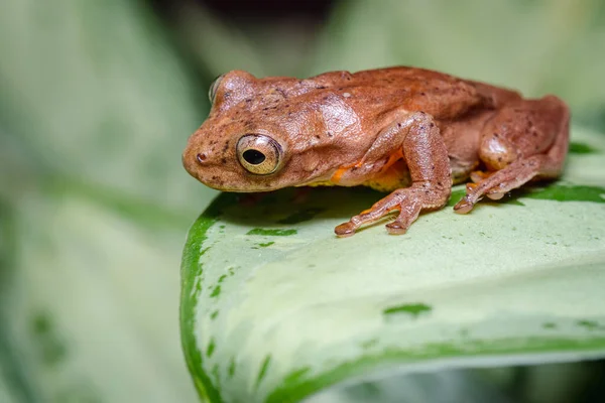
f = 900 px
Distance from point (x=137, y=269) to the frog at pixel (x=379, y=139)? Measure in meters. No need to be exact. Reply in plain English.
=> I get 0.03 m.
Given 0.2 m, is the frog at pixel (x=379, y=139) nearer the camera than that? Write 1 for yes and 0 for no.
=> 1
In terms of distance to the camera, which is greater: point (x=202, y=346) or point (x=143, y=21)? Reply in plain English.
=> I think point (x=143, y=21).
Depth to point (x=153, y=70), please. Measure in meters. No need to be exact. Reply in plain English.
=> Roughly 0.10 m.
